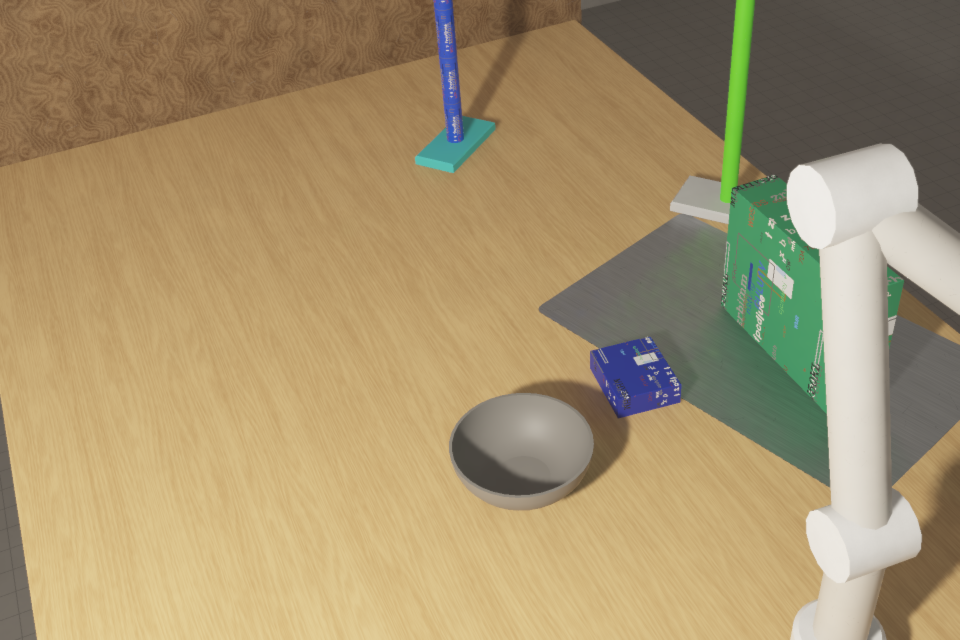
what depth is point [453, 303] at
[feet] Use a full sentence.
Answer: The depth at point [453, 303] is 4.4 ft.
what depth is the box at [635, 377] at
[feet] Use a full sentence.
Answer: The depth at the box at [635, 377] is 3.9 ft.
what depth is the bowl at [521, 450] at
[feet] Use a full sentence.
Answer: The depth at the bowl at [521, 450] is 3.8 ft.
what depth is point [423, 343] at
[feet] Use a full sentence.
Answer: The depth at point [423, 343] is 4.2 ft.
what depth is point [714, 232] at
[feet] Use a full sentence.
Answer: The depth at point [714, 232] is 4.6 ft.
